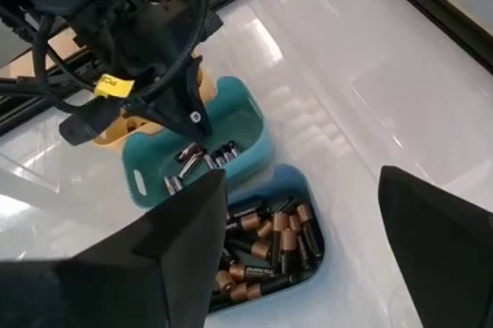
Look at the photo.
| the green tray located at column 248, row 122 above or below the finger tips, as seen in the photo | above |
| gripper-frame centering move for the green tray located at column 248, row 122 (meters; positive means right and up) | -0.034, -0.089 |
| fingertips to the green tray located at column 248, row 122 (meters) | 0.318 |
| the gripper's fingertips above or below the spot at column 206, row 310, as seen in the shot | above |
